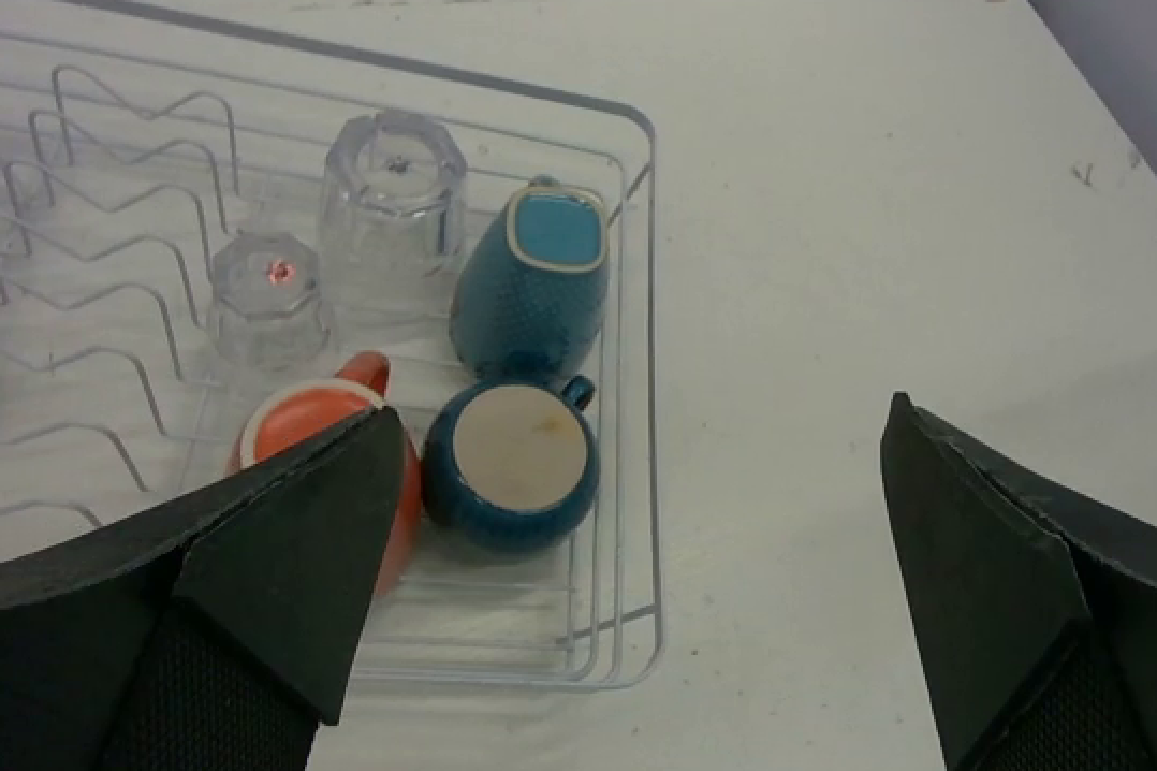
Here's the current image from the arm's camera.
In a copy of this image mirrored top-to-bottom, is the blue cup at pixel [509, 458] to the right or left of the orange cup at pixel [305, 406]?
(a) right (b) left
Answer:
(a)
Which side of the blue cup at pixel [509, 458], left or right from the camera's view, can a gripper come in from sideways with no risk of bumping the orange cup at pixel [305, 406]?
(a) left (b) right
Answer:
(b)
